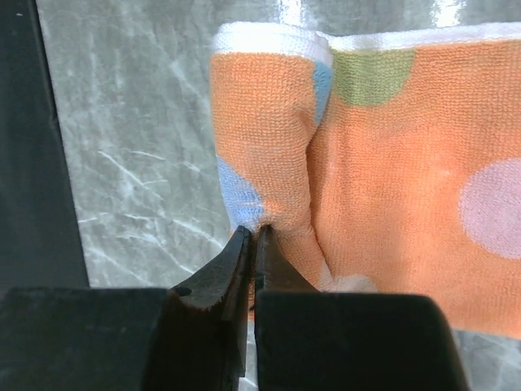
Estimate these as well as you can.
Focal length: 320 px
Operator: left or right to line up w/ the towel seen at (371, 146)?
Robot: Right
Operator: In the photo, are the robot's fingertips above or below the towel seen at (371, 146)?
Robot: Below
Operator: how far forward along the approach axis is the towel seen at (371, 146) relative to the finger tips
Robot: 2.3 centimeters
